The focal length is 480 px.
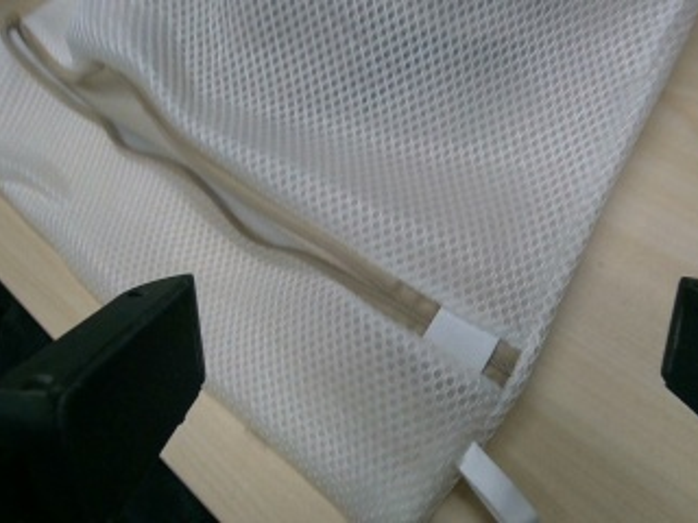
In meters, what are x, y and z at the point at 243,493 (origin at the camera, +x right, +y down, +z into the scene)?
(-0.042, 0.093, 0.194)

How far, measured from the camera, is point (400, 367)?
17.9 cm

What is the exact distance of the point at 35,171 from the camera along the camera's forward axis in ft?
0.935

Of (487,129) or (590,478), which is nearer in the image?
(590,478)

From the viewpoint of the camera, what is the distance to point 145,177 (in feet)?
0.865

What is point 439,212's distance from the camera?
20.1 cm

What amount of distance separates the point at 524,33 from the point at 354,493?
204 mm

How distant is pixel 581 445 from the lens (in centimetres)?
16.4

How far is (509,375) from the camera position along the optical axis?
17.4cm

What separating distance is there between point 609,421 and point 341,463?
3.92 inches

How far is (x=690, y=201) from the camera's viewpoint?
0.182 meters

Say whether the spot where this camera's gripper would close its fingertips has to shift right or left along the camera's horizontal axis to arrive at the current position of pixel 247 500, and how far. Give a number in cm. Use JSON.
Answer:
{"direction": "left", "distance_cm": 5.9}

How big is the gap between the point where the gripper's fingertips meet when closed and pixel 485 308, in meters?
0.082

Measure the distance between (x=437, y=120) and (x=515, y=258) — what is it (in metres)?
0.073

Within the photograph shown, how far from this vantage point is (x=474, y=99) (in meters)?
0.210

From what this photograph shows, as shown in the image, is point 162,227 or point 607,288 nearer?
point 607,288

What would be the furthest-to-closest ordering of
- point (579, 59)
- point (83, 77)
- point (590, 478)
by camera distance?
point (83, 77) > point (579, 59) > point (590, 478)

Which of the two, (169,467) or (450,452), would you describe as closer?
(450,452)

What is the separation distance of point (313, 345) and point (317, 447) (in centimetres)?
4.0

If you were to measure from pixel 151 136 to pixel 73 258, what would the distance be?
0.251 ft

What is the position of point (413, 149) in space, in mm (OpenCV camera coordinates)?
(30, -52, 216)

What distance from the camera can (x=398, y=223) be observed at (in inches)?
7.95

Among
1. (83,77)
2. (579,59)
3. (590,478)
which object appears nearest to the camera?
(590,478)

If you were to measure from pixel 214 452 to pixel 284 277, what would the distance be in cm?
7.9

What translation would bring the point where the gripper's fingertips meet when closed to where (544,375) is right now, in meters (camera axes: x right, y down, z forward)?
(0.056, 0.037, 0.064)

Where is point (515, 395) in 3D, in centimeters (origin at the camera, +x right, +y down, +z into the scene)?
(6.1, 4.9, 16.9)

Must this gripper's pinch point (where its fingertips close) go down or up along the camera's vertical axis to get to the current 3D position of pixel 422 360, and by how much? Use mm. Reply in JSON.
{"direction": "down", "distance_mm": 31}
